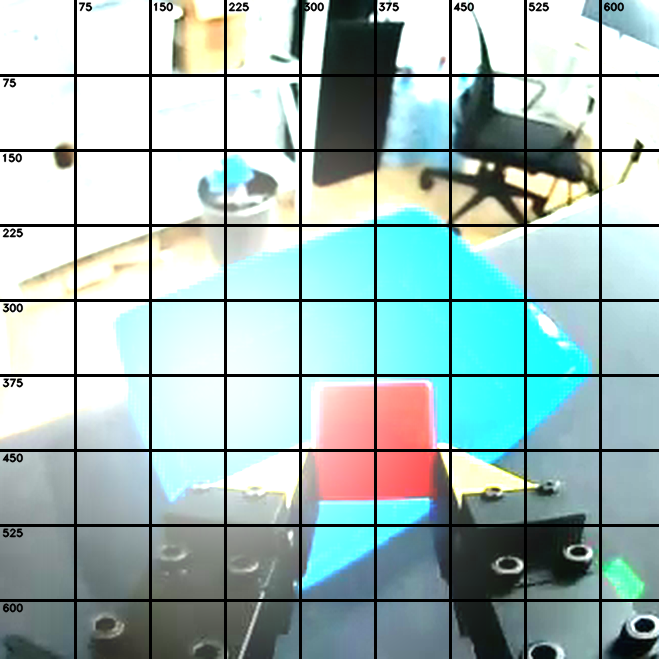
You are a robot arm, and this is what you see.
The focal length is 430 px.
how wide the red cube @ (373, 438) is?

Around 3.5 centimetres

